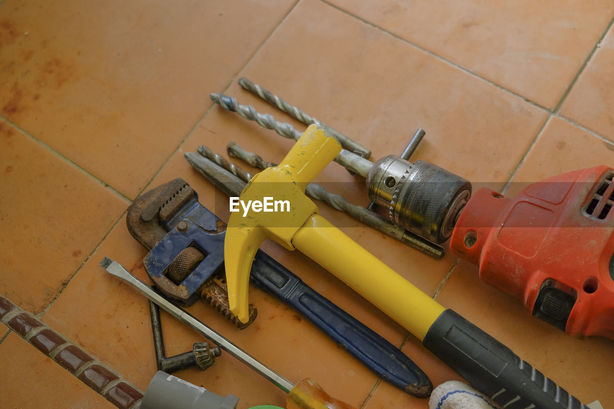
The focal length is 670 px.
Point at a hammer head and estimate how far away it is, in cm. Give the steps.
Location: (279, 218)
Edges: (230, 305), (322, 128)
Span in the image = √((322 − 230)² + (305 − 128)²) = 199 px
Real span ≈ 12.6 cm
Distance = focal length × real span ÷ span in the image = 670 × 12.6 ÷ 199 = 42.4 cm
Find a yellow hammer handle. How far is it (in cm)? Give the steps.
Location: (367, 275)
Edges: (302, 227), (432, 323)
Span in the image = √((432 − 302)² + (323 − 227)²) = 162 px
Real span ≈ 10.0 cm
Distance = focal length × real span ÷ span in the image = 670 × 10.0 ÷ 162 = 41.4 cm
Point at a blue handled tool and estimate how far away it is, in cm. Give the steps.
Location: (203, 277)
Edges: (129, 209), (431, 385)
Span in the image = √((431 − 129)² + (385 − 209)²) = 350 px
Real span ≈ 22.9 cm
Distance = focal length × real span ÷ span in the image = 670 × 22.9 ÷ 350 = 43.8 cm
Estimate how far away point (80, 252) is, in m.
0.469
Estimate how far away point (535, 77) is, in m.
0.489
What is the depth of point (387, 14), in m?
0.520
